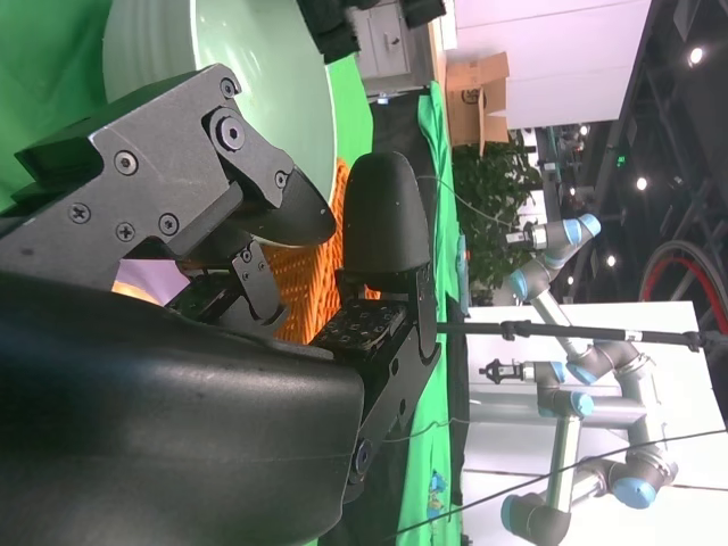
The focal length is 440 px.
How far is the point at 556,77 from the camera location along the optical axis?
2.19 meters

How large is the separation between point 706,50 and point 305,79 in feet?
12.94

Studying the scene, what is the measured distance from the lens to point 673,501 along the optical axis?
149.6 centimetres

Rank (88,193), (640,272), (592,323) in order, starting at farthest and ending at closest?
(640,272) > (592,323) > (88,193)

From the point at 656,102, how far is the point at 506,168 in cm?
155.4

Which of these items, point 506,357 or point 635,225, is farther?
point 635,225

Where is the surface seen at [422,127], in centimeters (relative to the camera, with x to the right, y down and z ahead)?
(14.2, -38.6, 118.3)

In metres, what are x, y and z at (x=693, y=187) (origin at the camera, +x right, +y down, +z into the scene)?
(2.602, -0.683, 3.513)

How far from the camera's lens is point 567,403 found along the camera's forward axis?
4.315ft

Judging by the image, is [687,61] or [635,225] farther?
[635,225]

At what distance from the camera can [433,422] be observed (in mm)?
926

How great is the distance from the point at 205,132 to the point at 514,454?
1822mm

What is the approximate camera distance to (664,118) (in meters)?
3.75

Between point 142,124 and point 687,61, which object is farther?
point 687,61

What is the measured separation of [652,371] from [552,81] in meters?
1.48

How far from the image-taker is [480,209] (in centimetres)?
380.3

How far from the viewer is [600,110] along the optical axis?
236.8 centimetres

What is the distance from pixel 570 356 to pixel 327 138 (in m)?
1.47

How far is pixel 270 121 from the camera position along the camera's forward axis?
0.34m

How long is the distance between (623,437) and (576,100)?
1.70m

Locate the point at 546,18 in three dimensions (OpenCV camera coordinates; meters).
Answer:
(0.781, -1.119, 1.931)

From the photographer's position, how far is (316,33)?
1.009ft

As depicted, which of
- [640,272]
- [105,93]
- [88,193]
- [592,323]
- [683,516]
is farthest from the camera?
[640,272]
